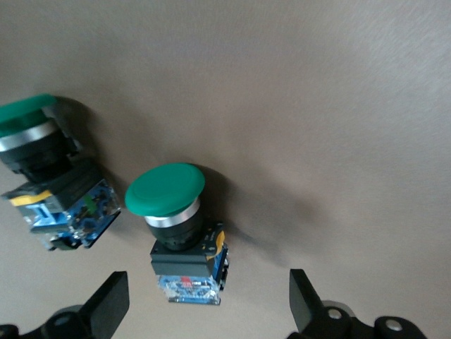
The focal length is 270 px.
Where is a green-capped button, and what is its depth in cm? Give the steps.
Position in the image: (170, 187)
Edge pixels: (125, 204), (203, 178)
Apparent span = √((203 - 125)² + (204 - 178)²) = 82 px
True span ≈ 3.8 cm
Distance = focal length × true span / apparent span = 270 × 3.8 / 82 = 12.5 cm
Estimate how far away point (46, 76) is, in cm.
13.4
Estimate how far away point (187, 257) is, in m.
0.139
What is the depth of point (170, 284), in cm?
14.8
